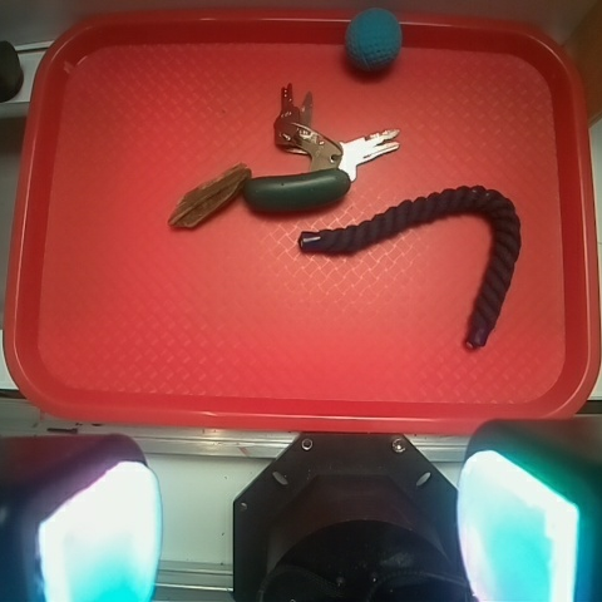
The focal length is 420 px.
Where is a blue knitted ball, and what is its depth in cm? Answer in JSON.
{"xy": [374, 40], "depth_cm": 28.3}
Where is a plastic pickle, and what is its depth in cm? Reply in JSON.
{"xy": [297, 193], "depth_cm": 28.2}
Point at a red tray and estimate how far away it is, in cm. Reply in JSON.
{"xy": [292, 376], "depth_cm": 28.9}
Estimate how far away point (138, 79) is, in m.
0.31
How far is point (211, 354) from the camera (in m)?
0.29
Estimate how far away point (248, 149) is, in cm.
30.3
